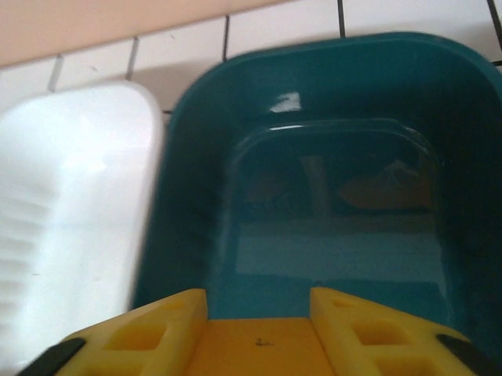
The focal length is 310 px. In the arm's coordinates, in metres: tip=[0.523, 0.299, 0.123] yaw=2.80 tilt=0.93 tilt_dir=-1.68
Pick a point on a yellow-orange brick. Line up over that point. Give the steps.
Yellow-orange brick: pixel (251, 345)
Going straight down, the gripper lands at: (306, 317)
Offset right in the picture: about 0.005 m, after correcting for the viewing angle (in raw pixels, the point is left of the landing spot)
Offset up in the picture: about -0.010 m
Picture right, in the arm's axes = (cos(yaw), sin(yaw)) = (cos(2.80), sin(2.80)) = (-0.942, 0.335)
Picture up, in the arm's axes = (-sin(yaw), cos(yaw)) = (-0.335, -0.942)
Move = offset right * picture right + offset up * picture up = 0.005 * (-0.942, 0.335) + (-0.010) * (-0.335, -0.942) = (-0.001, 0.011) m
Goal = tip + move = (0.523, 0.299) + (-0.001, 0.011) = (0.522, 0.310) m
Length of the move = sqrt((-0.001)^2 + 0.011^2) = 0.011 m
Lined up to begin with (within 0.02 m)? 0.011 < 0.02, so yes
